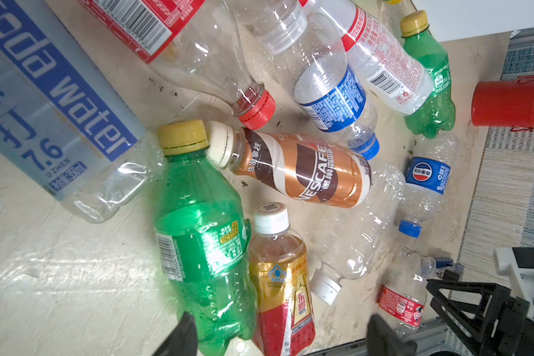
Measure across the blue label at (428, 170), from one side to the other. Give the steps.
Physical span ≈ 4.1 cm
Edge pixels: (423, 187), (432, 159)
Span in the image = √((432 - 423)² + (187 - 159)²) = 29 px
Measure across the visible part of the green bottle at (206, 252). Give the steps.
Physical span ≈ 15.3 cm
Edge pixels: (182, 121), (225, 351)
Span in the image = √((225 - 182)² + (351 - 121)²) = 234 px
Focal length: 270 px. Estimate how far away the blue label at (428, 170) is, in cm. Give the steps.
Depth = focal length · physical span / span in the image = 270 · 4.1 / 29 = 38.2 cm
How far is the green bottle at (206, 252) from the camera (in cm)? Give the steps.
Depth = focal length · physical span / span in the image = 270 · 15.3 / 234 = 17.7 cm
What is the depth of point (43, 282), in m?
0.170
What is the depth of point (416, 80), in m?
0.299
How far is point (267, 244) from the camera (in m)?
0.230
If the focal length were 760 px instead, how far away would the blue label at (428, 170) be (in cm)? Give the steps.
Depth = focal length · physical span / span in the image = 760 · 4.1 / 29 = 107.4 cm
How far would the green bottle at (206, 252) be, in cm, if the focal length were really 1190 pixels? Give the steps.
Depth = focal length · physical span / span in the image = 1190 · 15.3 / 234 = 77.8 cm
